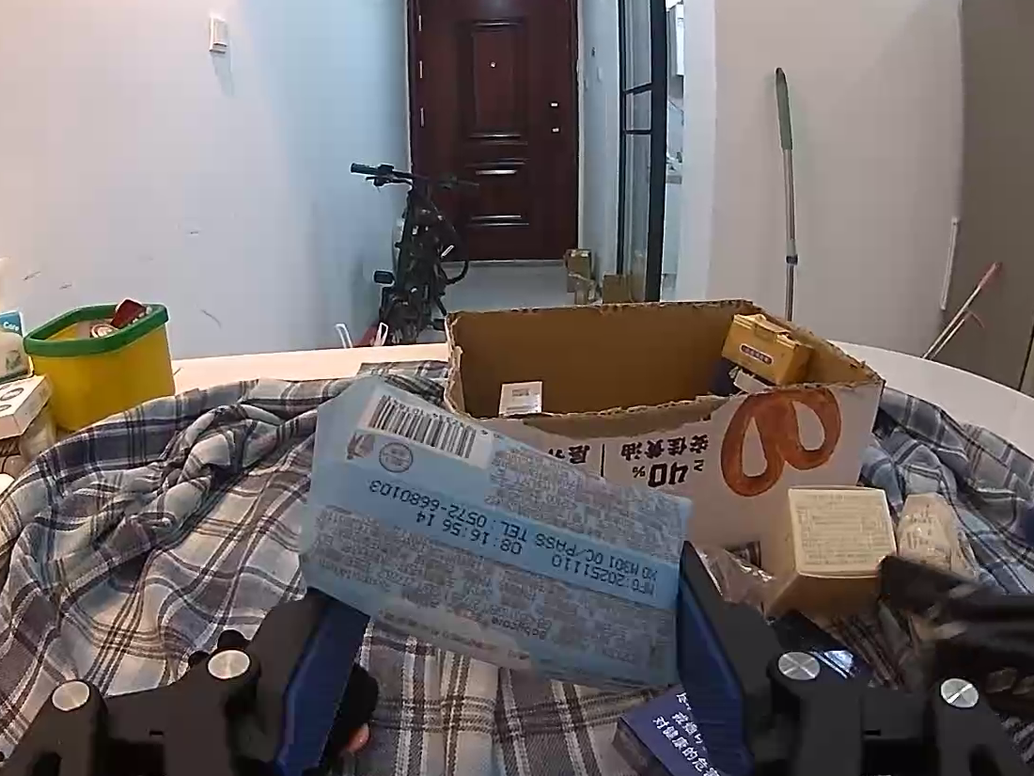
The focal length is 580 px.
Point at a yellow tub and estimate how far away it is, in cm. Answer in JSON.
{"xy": [106, 369], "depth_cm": 38.3}
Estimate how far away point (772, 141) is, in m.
1.408
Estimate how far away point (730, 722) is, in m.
0.072
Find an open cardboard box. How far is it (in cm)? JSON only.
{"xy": [664, 415], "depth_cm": 24.1}
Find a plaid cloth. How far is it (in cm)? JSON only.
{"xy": [138, 536], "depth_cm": 26.8}
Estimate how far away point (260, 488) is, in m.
0.346
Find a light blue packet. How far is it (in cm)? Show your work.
Pixel: (496, 528)
Edges: (457, 651), (538, 450)
Size in the image = sqrt((538 - 457)^2 + (651 - 450)^2) = 217 px
Real size ≈ 3.9 cm
Depth = focal length * real size / size in the image = 580 * 3.9 / 217 = 10.4 cm
